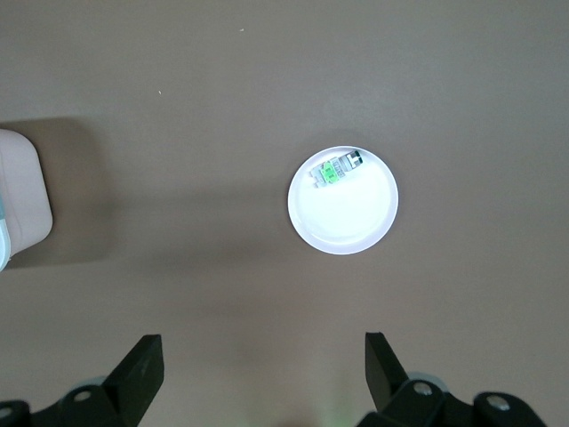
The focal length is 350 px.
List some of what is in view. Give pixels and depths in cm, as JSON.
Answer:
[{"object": "small green-and-grey component", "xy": [335, 170], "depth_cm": 55.4}, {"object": "white box", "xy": [22, 200], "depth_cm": 52.6}, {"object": "pink plate", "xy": [342, 223], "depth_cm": 60.0}]

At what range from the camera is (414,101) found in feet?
1.821

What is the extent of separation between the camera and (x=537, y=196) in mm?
581

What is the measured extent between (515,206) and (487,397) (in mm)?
595

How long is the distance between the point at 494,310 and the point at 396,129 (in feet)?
1.245

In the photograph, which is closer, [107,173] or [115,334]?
[107,173]

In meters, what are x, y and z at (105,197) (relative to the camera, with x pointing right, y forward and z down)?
(-0.319, 0.603, -0.032)

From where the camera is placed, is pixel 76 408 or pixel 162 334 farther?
pixel 162 334

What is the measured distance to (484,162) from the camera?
1.877 ft

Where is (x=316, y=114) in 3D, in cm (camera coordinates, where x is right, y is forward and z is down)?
(5.0, 56.4, -16.5)

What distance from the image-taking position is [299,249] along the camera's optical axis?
0.614 m

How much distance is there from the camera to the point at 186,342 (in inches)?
25.92

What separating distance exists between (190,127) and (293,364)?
1.563 ft

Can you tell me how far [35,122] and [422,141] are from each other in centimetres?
65.4

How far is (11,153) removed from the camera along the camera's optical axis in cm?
51.6

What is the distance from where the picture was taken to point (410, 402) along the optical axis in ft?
0.322

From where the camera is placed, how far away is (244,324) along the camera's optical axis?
0.647m
